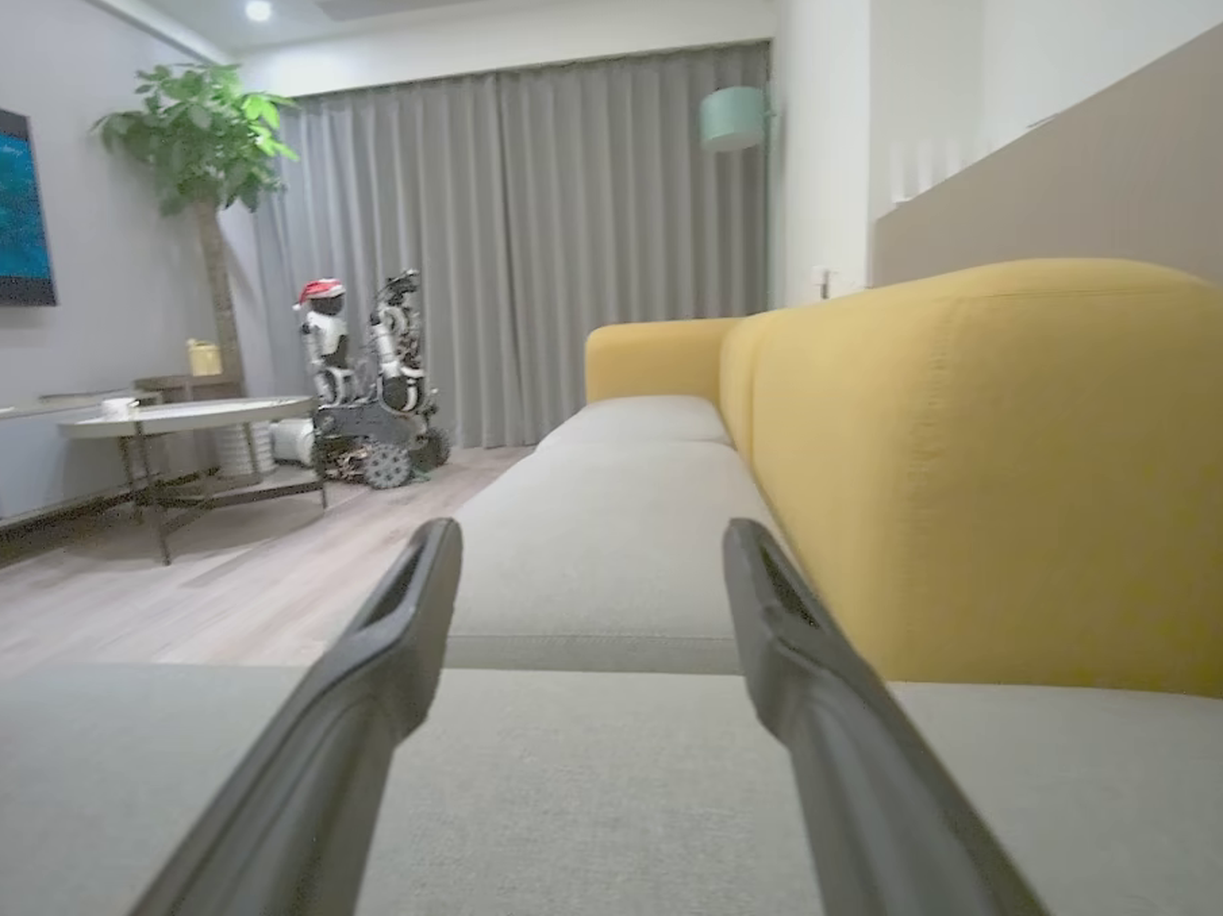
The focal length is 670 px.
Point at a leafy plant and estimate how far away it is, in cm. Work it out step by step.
Pixel: (200, 130)
Opposite edges: (191, 63), (199, 205)
Apparent span = √((199 − 191)² + (205 − 63)²) = 142 px
Real span ≈ 61.3 cm
Depth = focal length × real span / apparent span = 670 × 61.3 / 142 = 289.2 cm
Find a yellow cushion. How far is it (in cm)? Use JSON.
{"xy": [1011, 414], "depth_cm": 54.1}
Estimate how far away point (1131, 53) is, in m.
1.07
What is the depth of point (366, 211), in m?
3.81
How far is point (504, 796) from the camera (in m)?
0.38
